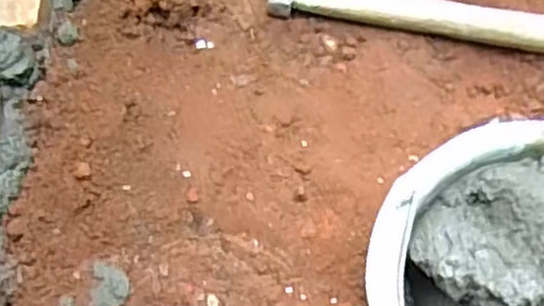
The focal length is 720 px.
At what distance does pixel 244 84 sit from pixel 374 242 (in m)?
0.28

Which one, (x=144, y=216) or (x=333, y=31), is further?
(x=333, y=31)

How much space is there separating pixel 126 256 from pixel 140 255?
0.043ft

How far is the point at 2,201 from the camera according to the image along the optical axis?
0.66 meters

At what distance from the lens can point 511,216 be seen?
0.57 meters

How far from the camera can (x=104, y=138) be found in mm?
674

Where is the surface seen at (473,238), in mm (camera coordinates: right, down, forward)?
(148, 63, 545)

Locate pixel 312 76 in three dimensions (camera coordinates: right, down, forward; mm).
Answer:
(43, -83, 786)

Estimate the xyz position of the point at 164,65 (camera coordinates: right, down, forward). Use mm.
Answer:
(-112, -91, 746)

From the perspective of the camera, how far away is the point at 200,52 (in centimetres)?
77.3

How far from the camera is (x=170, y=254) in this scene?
673mm

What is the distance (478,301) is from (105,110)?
371 millimetres

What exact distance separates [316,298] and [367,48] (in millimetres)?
292

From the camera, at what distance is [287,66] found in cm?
79.2

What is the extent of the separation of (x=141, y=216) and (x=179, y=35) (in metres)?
0.21

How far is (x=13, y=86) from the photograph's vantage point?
0.72 metres

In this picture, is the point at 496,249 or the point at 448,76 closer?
the point at 496,249

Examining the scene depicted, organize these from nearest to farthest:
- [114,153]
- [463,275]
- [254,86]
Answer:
[463,275]
[114,153]
[254,86]

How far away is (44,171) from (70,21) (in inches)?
7.60

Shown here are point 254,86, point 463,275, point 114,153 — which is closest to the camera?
point 463,275

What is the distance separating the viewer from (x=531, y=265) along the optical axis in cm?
54.0

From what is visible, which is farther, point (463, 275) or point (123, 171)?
point (123, 171)

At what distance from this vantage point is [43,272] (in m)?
0.64
